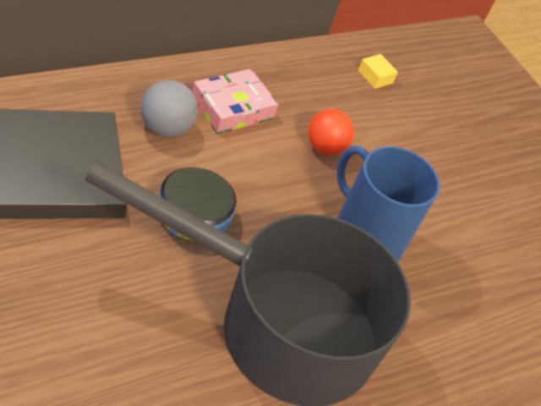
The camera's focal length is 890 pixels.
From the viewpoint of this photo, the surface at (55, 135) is 98 cm away.
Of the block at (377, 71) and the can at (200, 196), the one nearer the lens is the can.
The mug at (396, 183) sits 102 cm from the camera.
